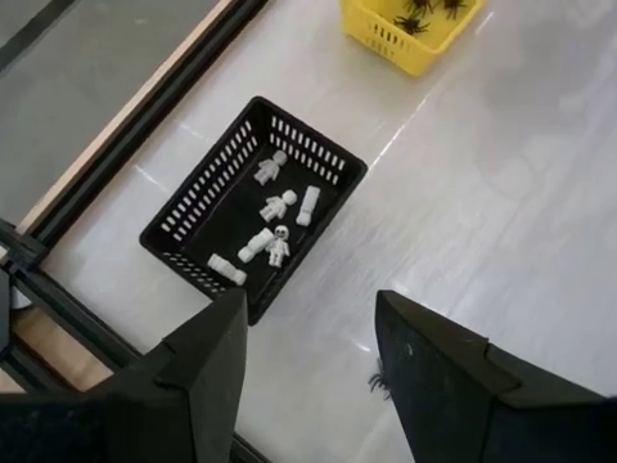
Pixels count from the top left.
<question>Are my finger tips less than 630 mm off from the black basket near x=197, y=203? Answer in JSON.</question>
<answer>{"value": true}</answer>
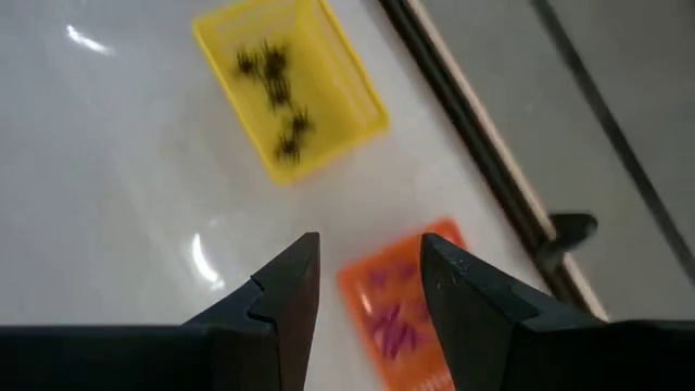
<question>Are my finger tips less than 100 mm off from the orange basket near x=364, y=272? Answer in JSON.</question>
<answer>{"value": false}</answer>
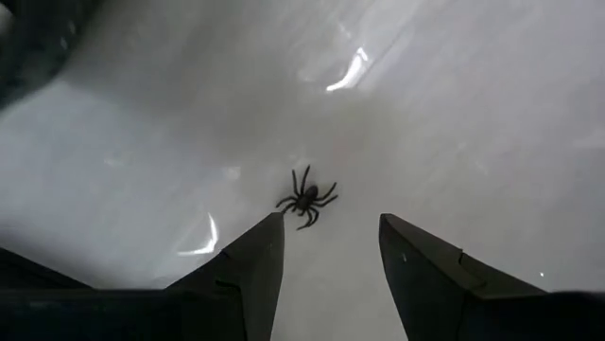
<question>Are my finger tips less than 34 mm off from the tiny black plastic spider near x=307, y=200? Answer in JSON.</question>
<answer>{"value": false}</answer>
